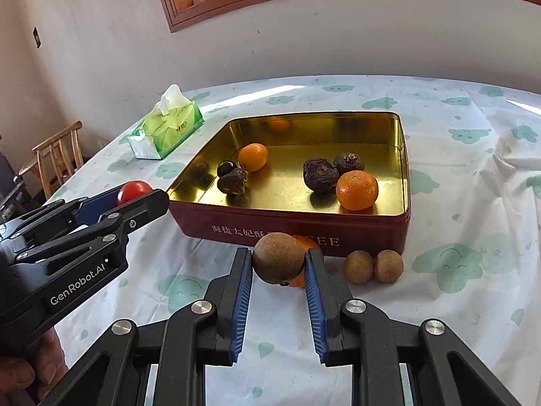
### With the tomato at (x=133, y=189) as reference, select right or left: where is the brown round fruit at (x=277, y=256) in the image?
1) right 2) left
1)

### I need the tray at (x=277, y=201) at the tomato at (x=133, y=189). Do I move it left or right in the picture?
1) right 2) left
2)

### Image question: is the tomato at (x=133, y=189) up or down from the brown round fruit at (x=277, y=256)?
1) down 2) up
2)

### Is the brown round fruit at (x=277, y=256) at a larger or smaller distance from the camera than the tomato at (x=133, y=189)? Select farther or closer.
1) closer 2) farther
1)

